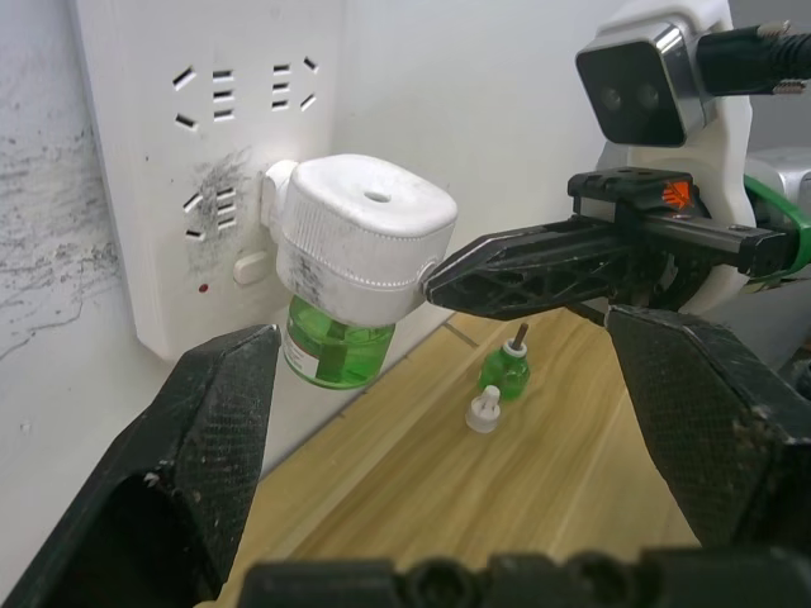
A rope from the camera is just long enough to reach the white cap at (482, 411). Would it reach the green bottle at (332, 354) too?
Yes

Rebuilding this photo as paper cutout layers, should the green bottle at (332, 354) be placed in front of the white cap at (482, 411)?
Yes

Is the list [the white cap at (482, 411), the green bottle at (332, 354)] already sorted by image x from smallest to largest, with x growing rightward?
No

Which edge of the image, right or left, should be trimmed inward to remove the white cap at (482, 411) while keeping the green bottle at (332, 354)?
Right

